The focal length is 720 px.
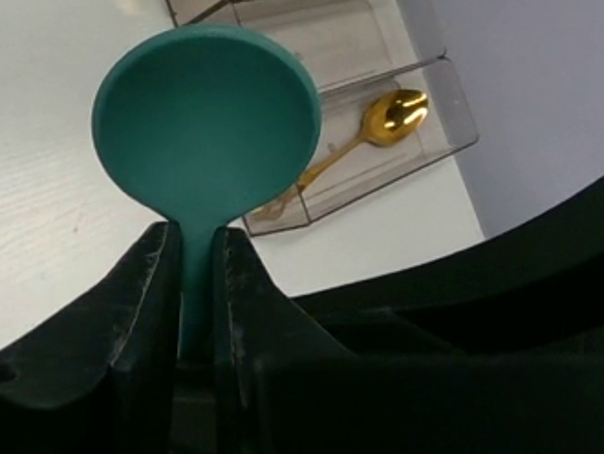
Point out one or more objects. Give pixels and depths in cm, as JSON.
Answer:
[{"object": "gold spoon", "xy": [388, 116], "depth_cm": 60.1}]

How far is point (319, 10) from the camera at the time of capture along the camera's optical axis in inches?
23.68

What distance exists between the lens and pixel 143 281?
0.11 meters

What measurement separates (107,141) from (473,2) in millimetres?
623

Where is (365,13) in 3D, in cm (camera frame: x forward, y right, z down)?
(64.0, 5.6, -19.3)

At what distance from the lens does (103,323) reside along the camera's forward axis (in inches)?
3.59

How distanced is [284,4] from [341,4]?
0.258 ft

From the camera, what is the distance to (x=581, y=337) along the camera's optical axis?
0.14 m

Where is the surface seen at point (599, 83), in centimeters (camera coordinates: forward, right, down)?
(63.9, 25.6, -12.6)

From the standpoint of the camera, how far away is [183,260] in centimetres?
13.8

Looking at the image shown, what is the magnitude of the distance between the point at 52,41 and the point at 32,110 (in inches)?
1.97

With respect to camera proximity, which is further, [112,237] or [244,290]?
[112,237]

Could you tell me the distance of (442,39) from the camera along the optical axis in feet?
2.33

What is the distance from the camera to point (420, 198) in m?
0.65

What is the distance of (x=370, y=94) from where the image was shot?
0.63 m

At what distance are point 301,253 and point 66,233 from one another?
0.616 ft

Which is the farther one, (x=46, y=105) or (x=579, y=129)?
(x=579, y=129)

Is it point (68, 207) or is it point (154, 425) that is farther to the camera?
point (68, 207)
